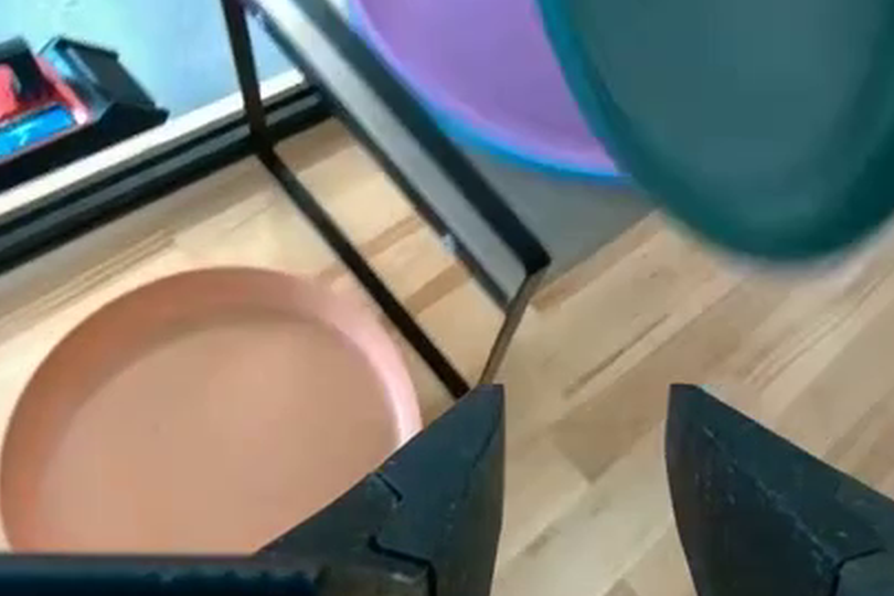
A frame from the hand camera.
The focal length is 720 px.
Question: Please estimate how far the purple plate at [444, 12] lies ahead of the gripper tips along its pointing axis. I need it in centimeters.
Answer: 21.0 centimeters

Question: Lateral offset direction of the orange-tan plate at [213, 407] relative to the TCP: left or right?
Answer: left

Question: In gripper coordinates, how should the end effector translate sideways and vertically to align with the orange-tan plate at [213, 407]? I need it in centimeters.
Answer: 17.1 centimeters left / 12.1 centimeters down

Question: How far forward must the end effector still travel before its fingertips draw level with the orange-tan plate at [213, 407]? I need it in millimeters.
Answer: 221 millimeters

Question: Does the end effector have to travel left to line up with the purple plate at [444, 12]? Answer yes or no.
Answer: yes

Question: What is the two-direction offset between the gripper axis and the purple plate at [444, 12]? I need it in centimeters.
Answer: 4.5 centimeters left / 6.4 centimeters up

